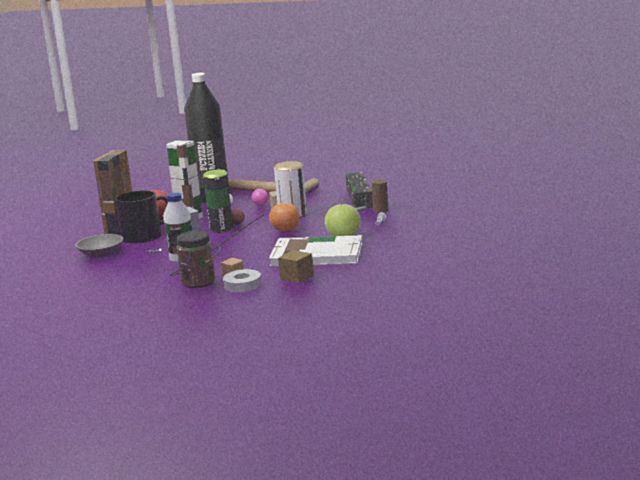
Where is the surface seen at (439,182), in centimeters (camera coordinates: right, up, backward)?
(29.5, 14.2, -260.9)

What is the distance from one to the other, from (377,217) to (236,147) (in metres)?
0.911

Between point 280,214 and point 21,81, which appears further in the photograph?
point 21,81

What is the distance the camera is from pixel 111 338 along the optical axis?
6.049 feet

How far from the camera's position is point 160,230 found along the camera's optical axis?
2379 millimetres

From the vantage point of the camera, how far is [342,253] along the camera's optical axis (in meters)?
2.115

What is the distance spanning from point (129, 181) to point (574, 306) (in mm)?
1114

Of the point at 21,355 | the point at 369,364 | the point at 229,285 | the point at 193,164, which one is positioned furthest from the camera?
the point at 193,164

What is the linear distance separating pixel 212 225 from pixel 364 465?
3.555 feet

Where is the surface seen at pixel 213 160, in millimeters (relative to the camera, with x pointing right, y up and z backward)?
(-259, 193, -2570)

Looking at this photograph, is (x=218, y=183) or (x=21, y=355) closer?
(x=21, y=355)

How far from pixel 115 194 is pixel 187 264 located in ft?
1.453

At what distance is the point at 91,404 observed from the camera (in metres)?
1.607

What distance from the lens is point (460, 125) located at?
3180 millimetres

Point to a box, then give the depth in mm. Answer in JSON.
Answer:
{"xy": [185, 173], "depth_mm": 2423}

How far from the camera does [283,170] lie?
2.379 meters

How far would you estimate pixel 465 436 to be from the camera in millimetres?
1424

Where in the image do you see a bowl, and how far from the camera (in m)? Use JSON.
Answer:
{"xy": [99, 245], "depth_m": 2.325}

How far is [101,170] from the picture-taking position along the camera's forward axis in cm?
236.2
